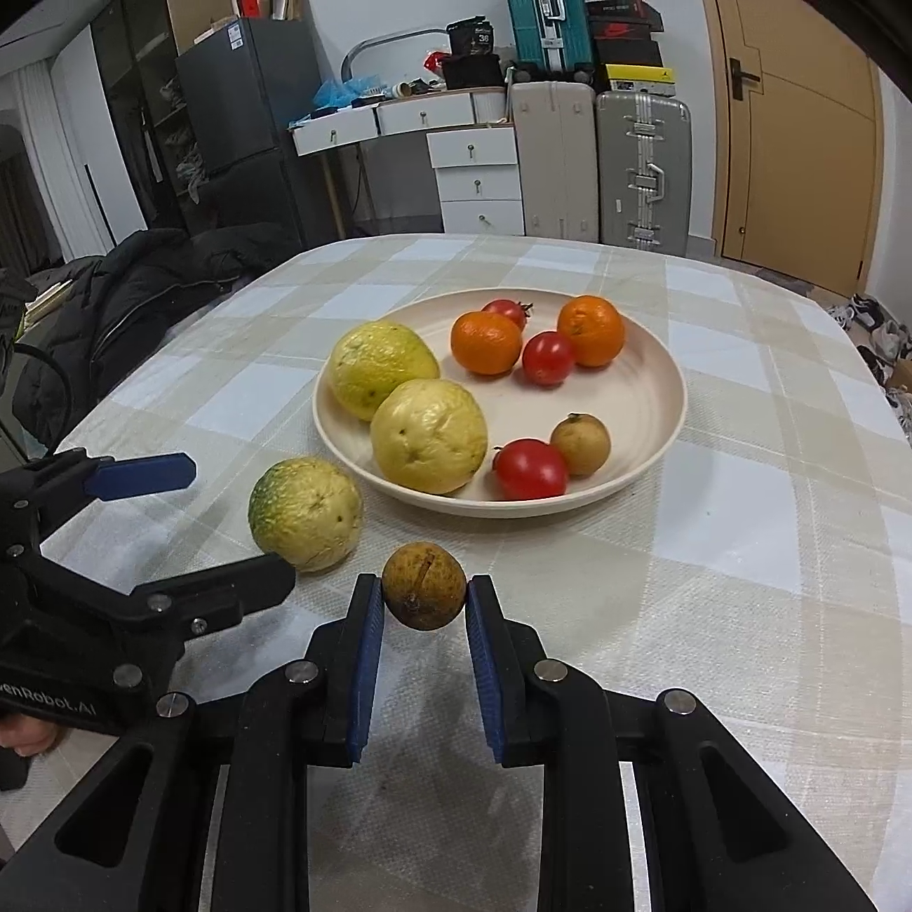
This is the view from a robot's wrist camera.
If the camera had to face the cream plate at (638, 393) squarely, which way would it rotate, left or right?
right

Measuring sideways from the cream plate at (638, 393), which edge of the frame, right or left, could a ruler reach only in the longest distance?
left

